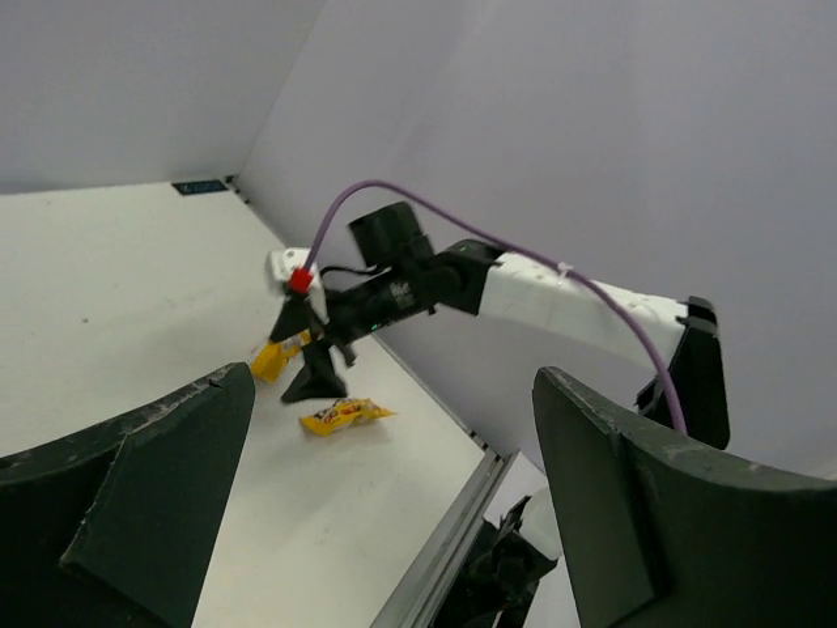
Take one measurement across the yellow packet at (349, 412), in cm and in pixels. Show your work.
Actual size ≈ 10.0 cm
Edges: (306, 426), (376, 404)
Size in pixels = √((376 − 306)² + (426 − 404)²) = 73 px
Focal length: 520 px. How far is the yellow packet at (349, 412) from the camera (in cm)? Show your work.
Depth = focal length × actual size ÷ size in pixels = 520 × 10.0 ÷ 73 = 71.2 cm
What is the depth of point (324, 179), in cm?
91.5
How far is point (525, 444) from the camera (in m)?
0.897
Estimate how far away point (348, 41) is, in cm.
81.4
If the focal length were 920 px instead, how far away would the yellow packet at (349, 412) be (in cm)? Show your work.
Depth = focal length × actual size ÷ size in pixels = 920 × 10.0 ÷ 73 = 126.0 cm
